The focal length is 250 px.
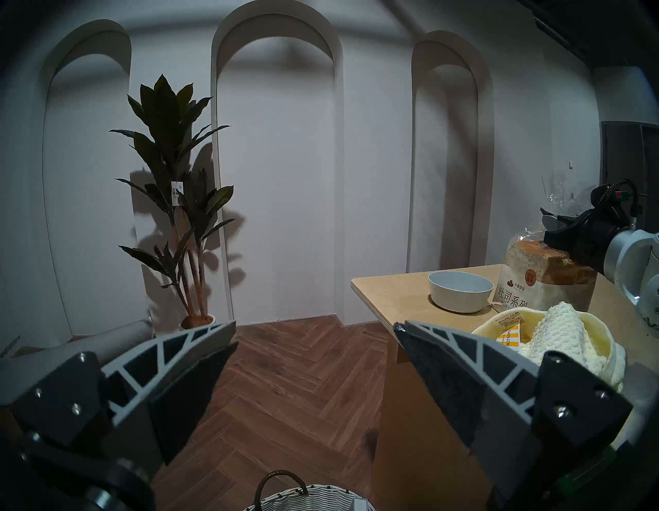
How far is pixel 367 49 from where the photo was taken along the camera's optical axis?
1454 mm

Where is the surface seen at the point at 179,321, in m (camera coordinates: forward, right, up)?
(1.530, -0.929, -0.435)

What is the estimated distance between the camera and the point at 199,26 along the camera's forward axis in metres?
1.186

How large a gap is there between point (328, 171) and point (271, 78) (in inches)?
28.51

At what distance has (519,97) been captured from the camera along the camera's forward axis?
1.820 meters

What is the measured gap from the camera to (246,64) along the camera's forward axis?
1.472m

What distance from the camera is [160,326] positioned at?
150.8 centimetres

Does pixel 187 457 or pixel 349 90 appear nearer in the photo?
pixel 187 457

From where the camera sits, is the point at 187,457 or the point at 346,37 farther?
the point at 346,37

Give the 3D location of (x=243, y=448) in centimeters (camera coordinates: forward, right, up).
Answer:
(88.3, -31.9, -76.6)

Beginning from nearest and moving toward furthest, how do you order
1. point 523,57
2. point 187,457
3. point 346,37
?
point 187,457, point 346,37, point 523,57

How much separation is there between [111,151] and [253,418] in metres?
1.768

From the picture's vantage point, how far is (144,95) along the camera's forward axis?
94.2 centimetres

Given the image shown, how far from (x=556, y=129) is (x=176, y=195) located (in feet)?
12.007

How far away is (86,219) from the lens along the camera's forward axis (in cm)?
141.4

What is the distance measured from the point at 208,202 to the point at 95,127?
968 millimetres

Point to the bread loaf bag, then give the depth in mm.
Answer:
(535, 275), 320 mm

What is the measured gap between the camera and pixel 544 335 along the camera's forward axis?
0.694 ft
